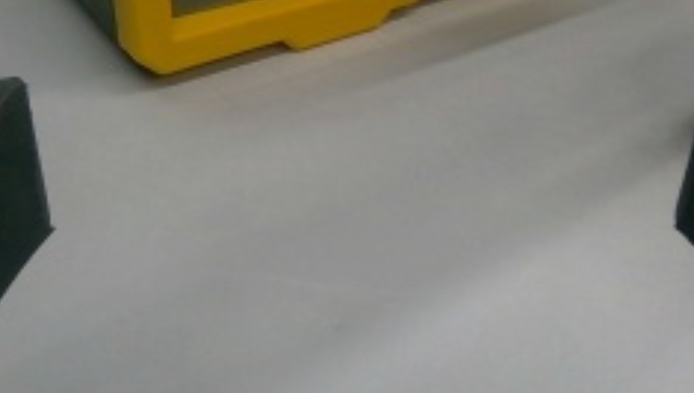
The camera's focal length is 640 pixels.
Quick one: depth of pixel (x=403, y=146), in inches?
around 10.0 inches
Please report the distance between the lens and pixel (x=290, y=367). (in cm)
around 17.7 centimeters
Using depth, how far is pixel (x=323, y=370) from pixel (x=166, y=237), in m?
around 0.068 meters
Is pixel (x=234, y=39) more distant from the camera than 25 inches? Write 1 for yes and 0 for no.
0
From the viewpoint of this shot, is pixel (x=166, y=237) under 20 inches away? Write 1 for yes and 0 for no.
1
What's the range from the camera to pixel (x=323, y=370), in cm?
around 17.8 centimeters
